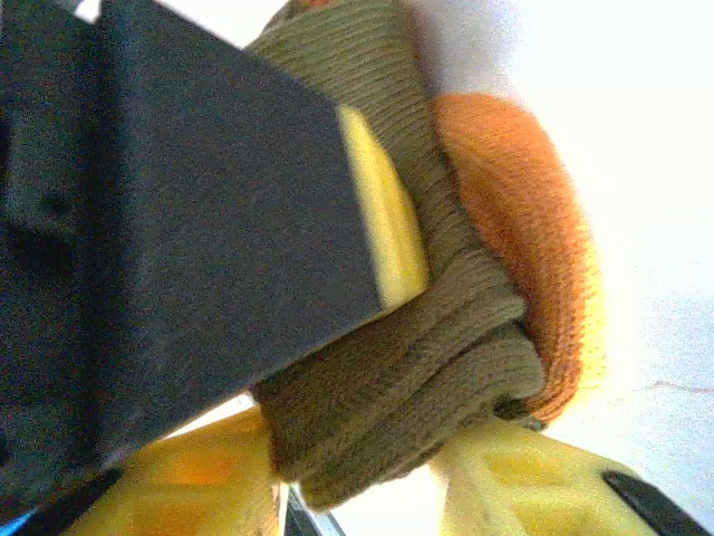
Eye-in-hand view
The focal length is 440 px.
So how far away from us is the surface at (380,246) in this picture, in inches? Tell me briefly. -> The surface at (380,246) lies at roughly 2.8 inches from the camera.
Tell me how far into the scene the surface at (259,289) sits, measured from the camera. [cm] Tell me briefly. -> The depth of the surface at (259,289) is 5.4 centimetres.
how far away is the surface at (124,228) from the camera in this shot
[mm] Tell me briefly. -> Relative to the camera, the surface at (124,228) sits at a depth of 45 millimetres.
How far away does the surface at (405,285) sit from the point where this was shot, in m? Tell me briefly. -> Seen from the camera, the surface at (405,285) lies at a depth of 0.074 metres.
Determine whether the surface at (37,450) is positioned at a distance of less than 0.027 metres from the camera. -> No.
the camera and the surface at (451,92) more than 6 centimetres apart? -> Yes.
